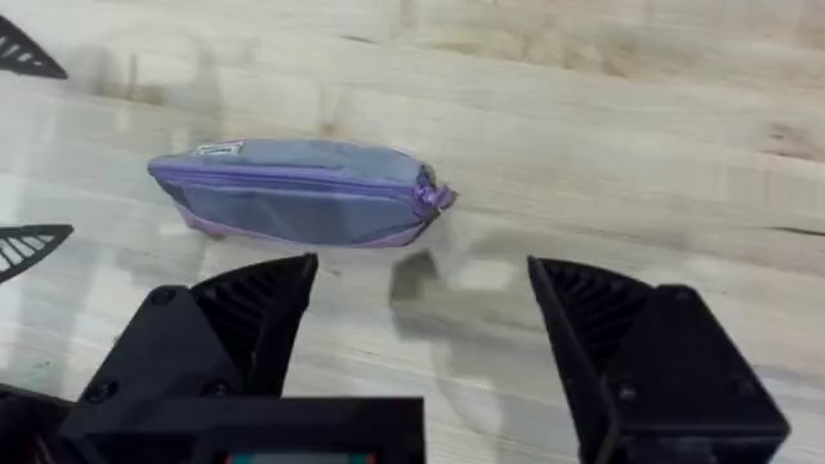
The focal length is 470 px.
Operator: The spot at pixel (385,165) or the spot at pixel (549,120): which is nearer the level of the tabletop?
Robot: The spot at pixel (549,120)
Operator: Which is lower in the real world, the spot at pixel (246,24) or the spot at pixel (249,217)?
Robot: The spot at pixel (246,24)
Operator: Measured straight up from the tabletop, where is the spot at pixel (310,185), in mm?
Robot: ~72mm
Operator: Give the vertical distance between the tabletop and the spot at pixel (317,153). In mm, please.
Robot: ~54mm
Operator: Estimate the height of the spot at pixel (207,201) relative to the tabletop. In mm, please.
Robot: ~64mm
